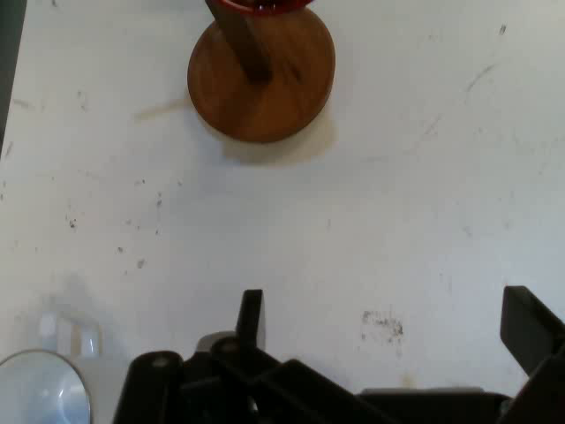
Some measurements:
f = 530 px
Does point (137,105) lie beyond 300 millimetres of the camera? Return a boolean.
true

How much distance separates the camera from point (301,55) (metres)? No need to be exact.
0.51 metres from the camera.

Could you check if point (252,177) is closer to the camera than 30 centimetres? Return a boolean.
false

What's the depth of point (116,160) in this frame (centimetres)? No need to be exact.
55 centimetres.

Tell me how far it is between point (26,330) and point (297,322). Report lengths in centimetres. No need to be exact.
~27 centimetres

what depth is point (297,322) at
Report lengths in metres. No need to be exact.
It's 0.46 metres away.

